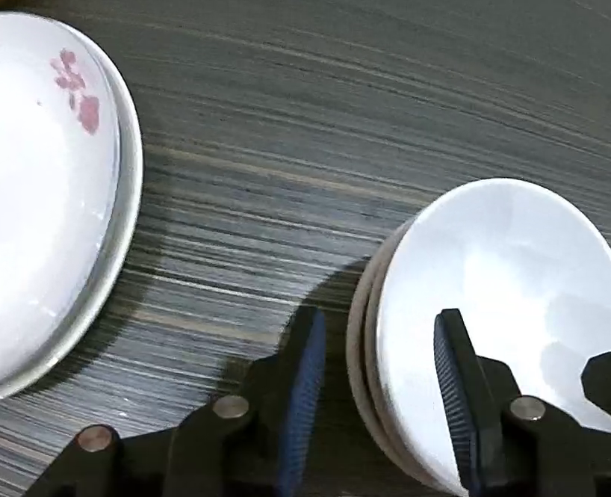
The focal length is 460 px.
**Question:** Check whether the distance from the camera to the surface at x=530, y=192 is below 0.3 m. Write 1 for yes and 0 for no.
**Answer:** 1

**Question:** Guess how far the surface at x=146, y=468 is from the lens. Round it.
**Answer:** Roughly 0.07 m from the viewpoint.

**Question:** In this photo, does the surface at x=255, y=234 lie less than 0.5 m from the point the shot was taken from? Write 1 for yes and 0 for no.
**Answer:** 1

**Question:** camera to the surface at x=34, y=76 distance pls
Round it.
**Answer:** It's 0.18 m away.

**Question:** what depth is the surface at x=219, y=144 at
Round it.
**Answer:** It's about 0.22 m away.

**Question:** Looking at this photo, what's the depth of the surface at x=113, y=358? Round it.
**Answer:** It's 0.18 m away.

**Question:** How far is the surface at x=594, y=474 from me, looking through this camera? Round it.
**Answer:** Looks like 0.06 m.

